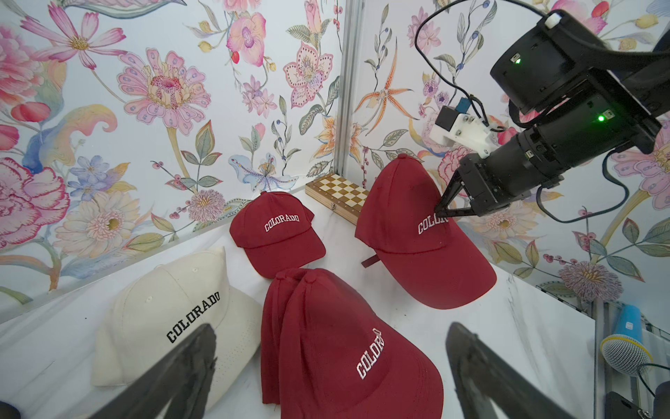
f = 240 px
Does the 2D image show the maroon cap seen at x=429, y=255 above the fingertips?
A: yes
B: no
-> A
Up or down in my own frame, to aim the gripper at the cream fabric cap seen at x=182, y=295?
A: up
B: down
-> B
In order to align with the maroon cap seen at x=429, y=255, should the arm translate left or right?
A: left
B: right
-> B
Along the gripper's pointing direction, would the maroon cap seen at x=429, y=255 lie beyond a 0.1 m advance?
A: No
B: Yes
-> B
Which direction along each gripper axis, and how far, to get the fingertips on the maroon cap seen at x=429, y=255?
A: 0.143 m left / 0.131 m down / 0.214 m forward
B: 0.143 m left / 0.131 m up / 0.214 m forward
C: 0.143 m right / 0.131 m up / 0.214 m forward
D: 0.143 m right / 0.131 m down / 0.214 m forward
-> D
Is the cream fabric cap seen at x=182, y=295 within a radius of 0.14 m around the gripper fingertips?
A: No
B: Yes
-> A
